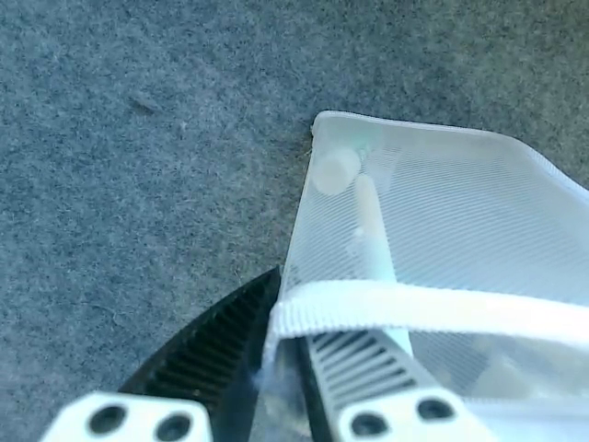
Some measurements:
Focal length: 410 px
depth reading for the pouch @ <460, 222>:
11.2 in
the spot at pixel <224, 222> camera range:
10.9 in
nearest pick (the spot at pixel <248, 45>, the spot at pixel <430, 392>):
the spot at pixel <430, 392>
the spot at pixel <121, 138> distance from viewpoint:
10.5 in
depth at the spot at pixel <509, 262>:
11.0 in
